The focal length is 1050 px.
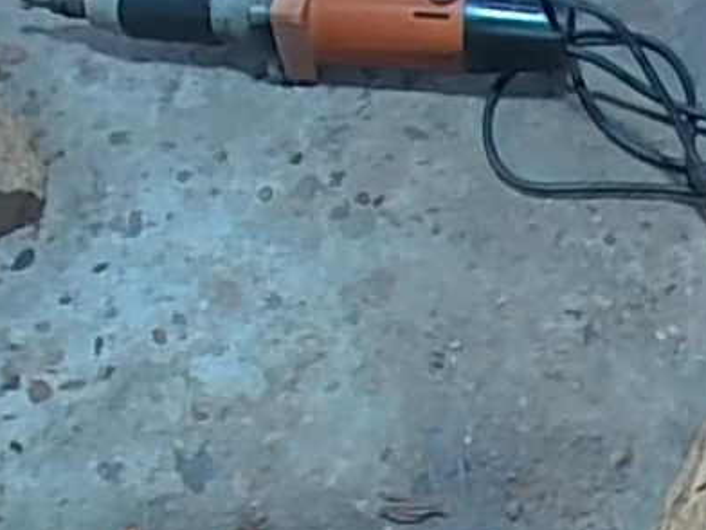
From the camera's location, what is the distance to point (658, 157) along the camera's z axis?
2.228ft

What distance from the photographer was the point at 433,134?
0.717 metres

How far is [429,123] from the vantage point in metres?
0.720

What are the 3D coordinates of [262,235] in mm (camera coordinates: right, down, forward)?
(-58, -19, 696)

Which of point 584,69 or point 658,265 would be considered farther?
point 584,69

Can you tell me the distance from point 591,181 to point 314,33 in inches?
8.21

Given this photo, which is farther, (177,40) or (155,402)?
(177,40)

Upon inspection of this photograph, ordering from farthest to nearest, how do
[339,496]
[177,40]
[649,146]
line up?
[177,40] > [649,146] > [339,496]

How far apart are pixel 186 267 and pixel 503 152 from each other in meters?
0.221

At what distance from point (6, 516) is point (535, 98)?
422 mm

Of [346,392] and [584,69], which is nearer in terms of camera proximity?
[346,392]

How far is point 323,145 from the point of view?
0.730m

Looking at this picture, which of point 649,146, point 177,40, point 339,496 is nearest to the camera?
point 339,496

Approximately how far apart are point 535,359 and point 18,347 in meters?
0.322

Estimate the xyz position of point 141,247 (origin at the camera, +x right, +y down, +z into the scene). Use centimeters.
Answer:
(-13.7, -1.1, 70.6)

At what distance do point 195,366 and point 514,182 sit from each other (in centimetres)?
23.4

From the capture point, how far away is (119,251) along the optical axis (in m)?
0.705

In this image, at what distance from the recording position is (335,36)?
0.713m

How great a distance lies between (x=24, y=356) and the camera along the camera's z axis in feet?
2.216

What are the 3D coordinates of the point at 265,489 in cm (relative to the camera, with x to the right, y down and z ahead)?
(-4.9, 12.8, 60.3)

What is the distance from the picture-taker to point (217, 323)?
2.186ft

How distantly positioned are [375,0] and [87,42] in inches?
9.37

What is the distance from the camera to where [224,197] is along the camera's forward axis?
0.719m
